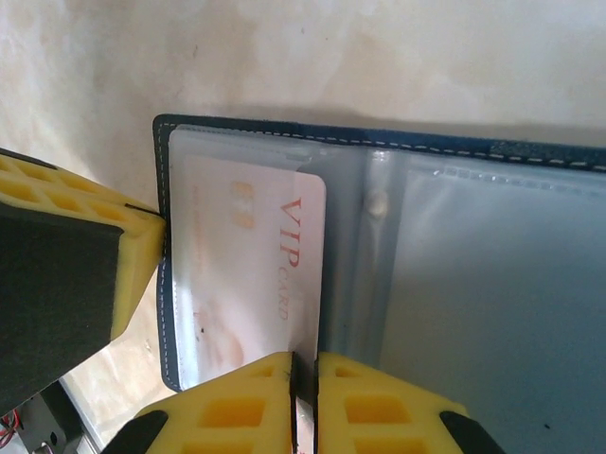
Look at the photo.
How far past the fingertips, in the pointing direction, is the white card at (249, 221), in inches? 0.8 inches
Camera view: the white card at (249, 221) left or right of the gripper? left
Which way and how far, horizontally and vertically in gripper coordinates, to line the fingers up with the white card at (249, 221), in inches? 0.6 inches to the left; 1.2 inches up
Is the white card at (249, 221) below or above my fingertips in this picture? above
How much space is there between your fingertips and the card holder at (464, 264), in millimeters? 46 millimeters
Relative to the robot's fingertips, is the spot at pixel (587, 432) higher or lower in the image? lower
